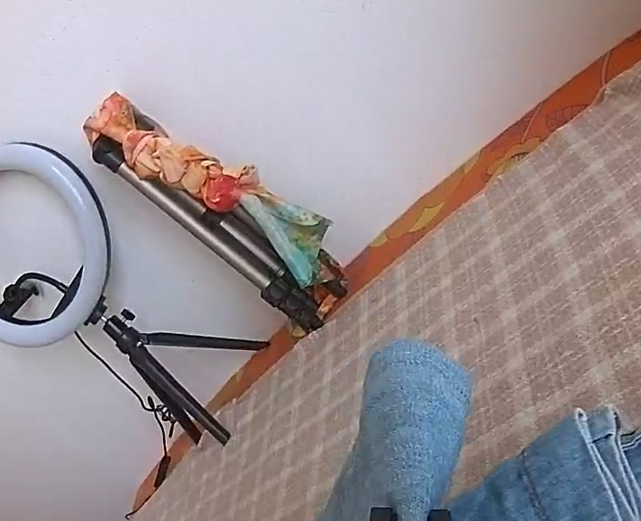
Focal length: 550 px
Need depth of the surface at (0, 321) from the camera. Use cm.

Maybe 63.0 centimetres.

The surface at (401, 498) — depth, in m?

Roughly 0.112 metres from the viewpoint.

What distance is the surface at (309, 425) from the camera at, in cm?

Around 46.7 centimetres.

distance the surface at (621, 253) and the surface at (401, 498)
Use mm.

Looks like 233 millimetres.

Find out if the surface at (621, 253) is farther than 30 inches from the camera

no

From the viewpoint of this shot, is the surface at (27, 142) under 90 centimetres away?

yes

